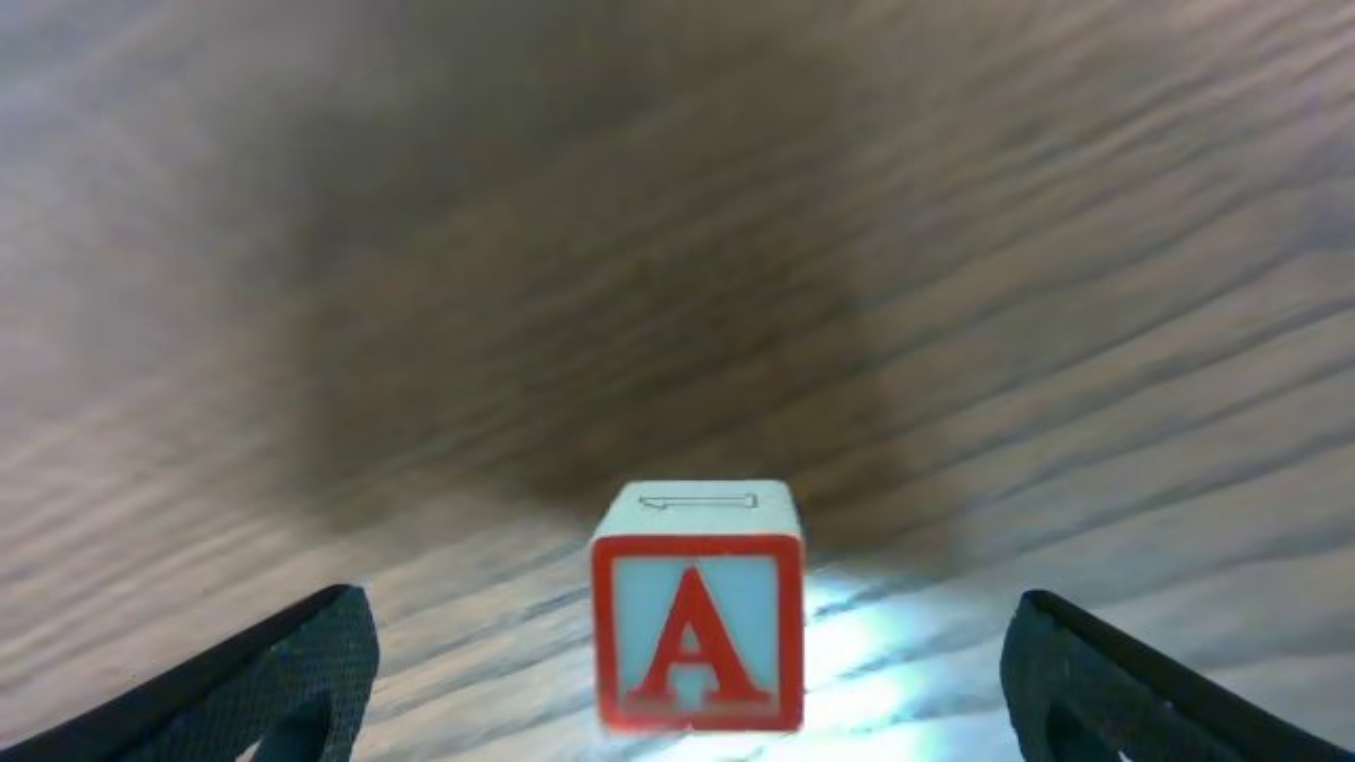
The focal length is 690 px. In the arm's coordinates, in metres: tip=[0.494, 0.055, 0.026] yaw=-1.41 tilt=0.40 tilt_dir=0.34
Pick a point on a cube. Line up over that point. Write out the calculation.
Cube: pixel (699, 631)
Where the gripper would land: (675, 625)
Error right in the image ≈ 0.003 m
Error up in the image ≈ 0.000 m
Image right, in the arm's axes = (cos(yaw), sin(yaw)) = (cos(-1.41), sin(-1.41)) = (0.160, -0.987)
Image up, in the arm's axes = (-sin(yaw), cos(yaw)) = (0.987, 0.160)
Move = error right · image right + error up · image up = 0.003 · (0.160, -0.987) + 0.000 · (0.987, 0.160) = (0.000, -0.003) m
Target = tip + move = (0.494, 0.055) + (0.000, -0.003) = (0.494, 0.052) m
Length of the move = √(0.000² + (-0.003)²) = 0.003 m
Lined up before moving (within 0.02 m)? 0.003 < 0.02, so yes
